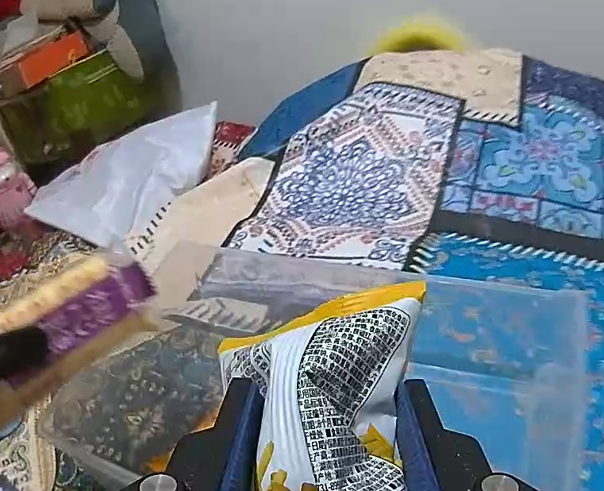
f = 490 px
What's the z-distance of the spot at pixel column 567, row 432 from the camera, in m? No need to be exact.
About 0.17 m from the camera.

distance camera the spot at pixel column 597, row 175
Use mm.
Its depth is about 419 mm.

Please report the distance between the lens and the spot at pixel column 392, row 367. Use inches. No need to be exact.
Its depth is about 5 in.

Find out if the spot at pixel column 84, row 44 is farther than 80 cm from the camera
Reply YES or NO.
YES

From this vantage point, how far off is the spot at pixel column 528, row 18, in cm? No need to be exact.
The camera is 109 cm from the spot at pixel column 528, row 18.

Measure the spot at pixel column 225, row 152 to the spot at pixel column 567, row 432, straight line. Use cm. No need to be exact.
That's roughly 86 cm.

